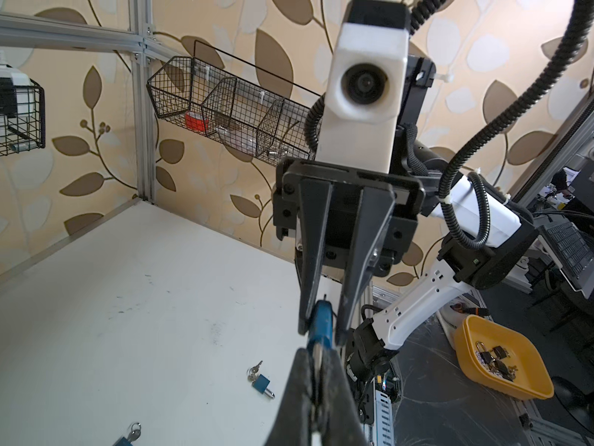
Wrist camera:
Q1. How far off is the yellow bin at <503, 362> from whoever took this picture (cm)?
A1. around 68.2 cm

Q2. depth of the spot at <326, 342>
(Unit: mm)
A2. around 93 mm

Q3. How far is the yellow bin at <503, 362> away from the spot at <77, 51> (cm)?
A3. around 128.7 cm

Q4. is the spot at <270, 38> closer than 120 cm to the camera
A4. yes

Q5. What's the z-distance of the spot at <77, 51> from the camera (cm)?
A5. around 54.9 cm

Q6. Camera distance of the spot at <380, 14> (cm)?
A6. around 10.2 cm

